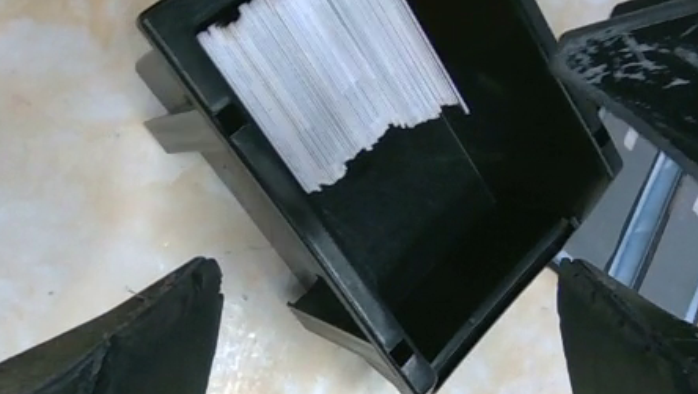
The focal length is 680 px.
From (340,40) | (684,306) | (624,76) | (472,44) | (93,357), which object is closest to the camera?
(93,357)

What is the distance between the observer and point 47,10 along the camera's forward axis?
0.232 metres

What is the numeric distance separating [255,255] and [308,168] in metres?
0.087

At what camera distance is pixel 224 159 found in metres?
0.242

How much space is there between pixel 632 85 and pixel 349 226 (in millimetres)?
143

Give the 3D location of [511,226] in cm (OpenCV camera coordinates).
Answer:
(7.3, 1.3, 30.1)

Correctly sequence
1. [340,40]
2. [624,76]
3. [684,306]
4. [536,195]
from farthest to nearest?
[684,306] → [536,195] → [340,40] → [624,76]

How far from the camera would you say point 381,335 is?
8.16 inches

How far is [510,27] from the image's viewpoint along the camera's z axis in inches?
9.57

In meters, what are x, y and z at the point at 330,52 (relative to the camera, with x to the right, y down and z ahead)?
(-0.005, -0.042, 0.196)

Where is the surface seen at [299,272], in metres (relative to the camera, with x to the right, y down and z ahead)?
(-0.020, 0.030, 0.276)

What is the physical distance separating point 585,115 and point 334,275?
117mm

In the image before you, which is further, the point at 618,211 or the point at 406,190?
the point at 618,211

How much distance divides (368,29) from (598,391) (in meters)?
0.125

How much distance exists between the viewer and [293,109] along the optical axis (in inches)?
7.52

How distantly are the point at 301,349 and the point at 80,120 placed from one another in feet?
0.406

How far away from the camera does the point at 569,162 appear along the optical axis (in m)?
0.268

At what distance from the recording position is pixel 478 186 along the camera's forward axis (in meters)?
0.318

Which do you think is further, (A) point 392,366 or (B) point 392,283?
(B) point 392,283

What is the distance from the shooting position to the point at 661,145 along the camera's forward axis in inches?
6.83

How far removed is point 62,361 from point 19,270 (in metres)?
0.163

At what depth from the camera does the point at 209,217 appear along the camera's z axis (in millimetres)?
262

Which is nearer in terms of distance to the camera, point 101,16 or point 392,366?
point 392,366
